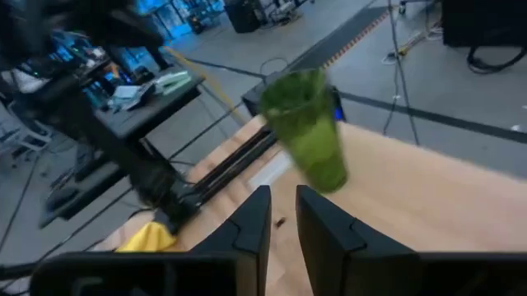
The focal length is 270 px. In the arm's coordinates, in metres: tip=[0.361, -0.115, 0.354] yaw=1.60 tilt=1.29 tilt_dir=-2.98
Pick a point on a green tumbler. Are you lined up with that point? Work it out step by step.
Green tumbler: at (315, 155)
Where the gripper would land, going straight down: below the picture
Gap right in the picture: about -0.007 m
Gap up in the picture: about 0.188 m
Picture right, in the arm's axes = (cos(yaw), sin(yaw)) = (cos(1.60), sin(1.60)) = (-0.029, 1.000)
Picture up, in the arm's axes = (-sin(yaw), cos(yaw)) = (-1.000, -0.029)
Move = gap right * picture right + gap up * picture up = -0.007 * (-0.029, 1.000) + 0.188 * (-1.000, -0.029) = (-0.188, -0.012) m
New position = tip + move = (0.361, -0.115) + (-0.188, -0.012) = (0.173, -0.127) m
Length of the move = sqrt((-0.188)^2 + (-0.012)^2) = 0.188 m
Lined up (within 0.02 m)? 0.188 >= 0.02, so no
